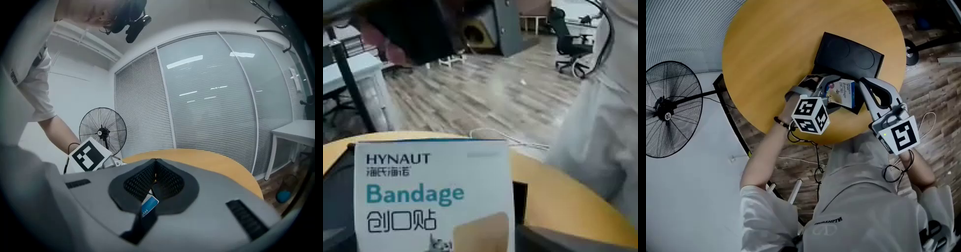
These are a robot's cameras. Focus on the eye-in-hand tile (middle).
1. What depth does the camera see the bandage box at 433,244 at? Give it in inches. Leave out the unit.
2.6
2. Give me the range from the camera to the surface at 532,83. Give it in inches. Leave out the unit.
91.1
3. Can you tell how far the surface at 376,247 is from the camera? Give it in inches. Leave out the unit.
2.2
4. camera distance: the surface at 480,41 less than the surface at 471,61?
yes
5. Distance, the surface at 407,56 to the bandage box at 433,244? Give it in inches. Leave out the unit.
5.1
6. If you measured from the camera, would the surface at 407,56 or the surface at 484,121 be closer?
surface at 407,56
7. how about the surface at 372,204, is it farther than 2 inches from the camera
yes
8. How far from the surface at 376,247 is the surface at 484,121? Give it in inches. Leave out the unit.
64.3
